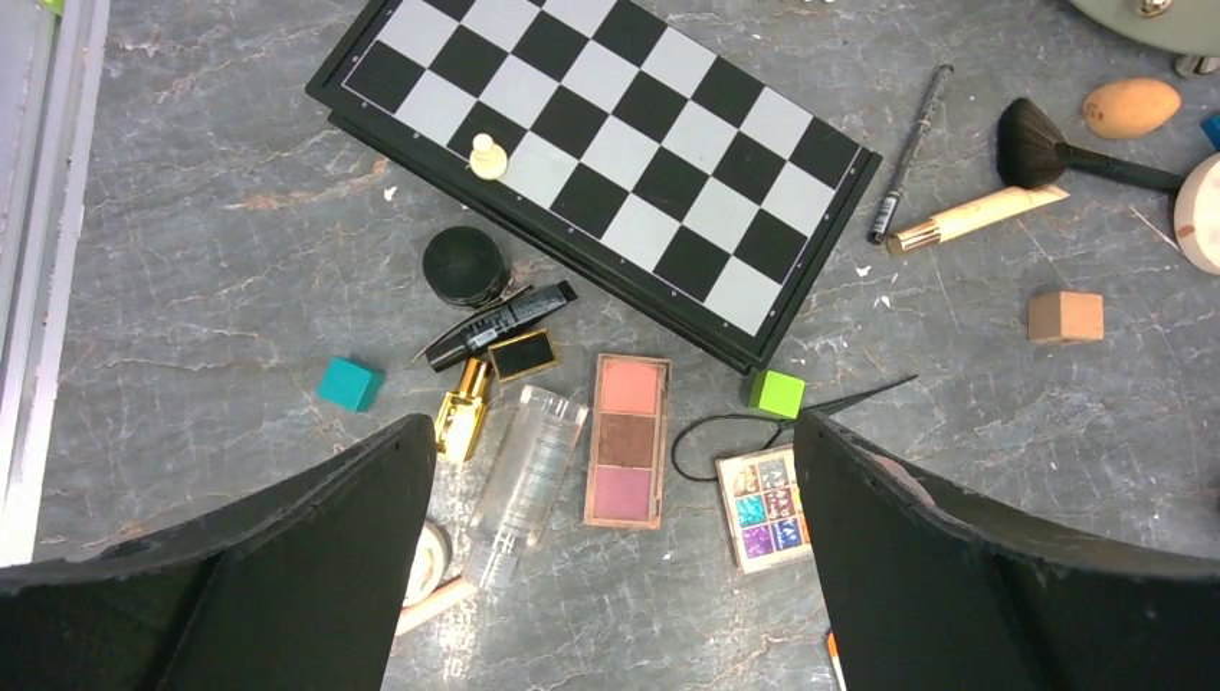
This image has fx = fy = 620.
Any idea how wide the pink eyeshadow palette located at (633, 377) is in centimetres? Roughly is fine. Answer: 4 cm.
What's the real length of the pink eyeshadow palette located at (633, 377), longest dimension in centimetres? Roughly is fine. Answer: 11 cm.
how far apart the pink eyeshadow palette located at (633, 377) and the green cube located at (777, 392)
Give it in centimetres. Roughly is fine. Answer: 9 cm.
